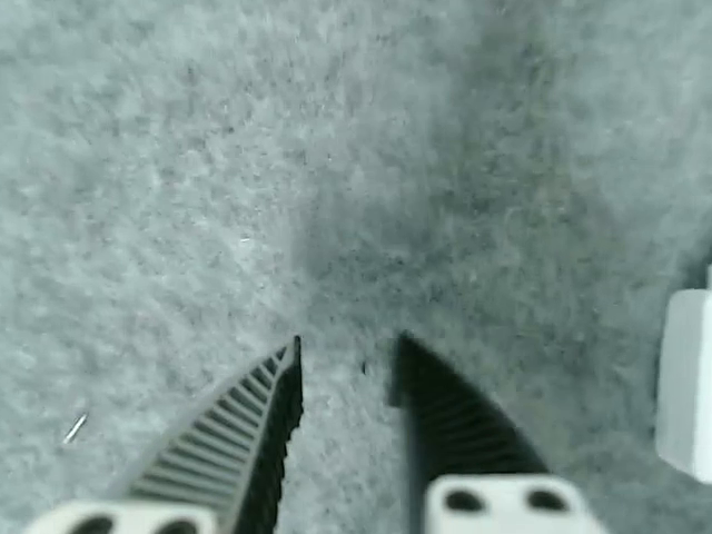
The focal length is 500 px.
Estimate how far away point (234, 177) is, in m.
0.14
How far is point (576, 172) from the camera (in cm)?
14.2
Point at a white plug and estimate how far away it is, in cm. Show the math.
Position in the image: (683, 427)
Opposite edges: (683, 290), (683, 471)
Apparent size = 471 - 290 = 181 px
True size ~ 4.9 cm
Depth = focal length * true size / apparent size = 500 * 4.9 / 181 = 13.5 cm
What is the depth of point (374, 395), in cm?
14.8
